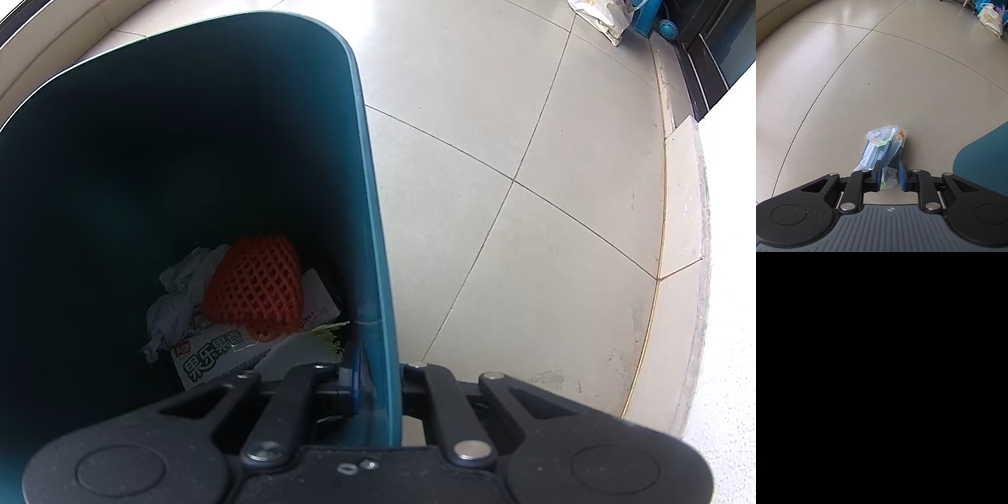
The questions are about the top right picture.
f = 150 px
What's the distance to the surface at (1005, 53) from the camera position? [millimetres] 536 mm
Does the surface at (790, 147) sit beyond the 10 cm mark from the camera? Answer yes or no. Yes
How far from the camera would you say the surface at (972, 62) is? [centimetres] 41.2 cm
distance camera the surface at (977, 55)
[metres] 0.440 m
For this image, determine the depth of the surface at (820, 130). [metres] 0.266 m
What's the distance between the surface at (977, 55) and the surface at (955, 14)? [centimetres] 46.0 cm
